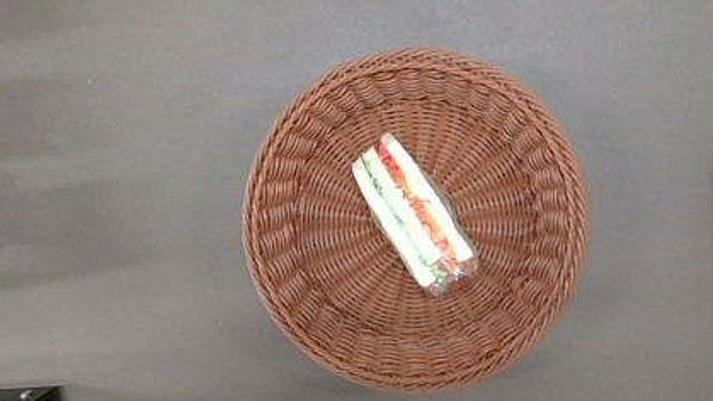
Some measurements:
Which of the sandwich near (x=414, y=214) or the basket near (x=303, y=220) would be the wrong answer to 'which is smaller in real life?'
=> the basket
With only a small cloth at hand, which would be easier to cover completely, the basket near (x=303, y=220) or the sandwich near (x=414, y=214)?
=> the sandwich
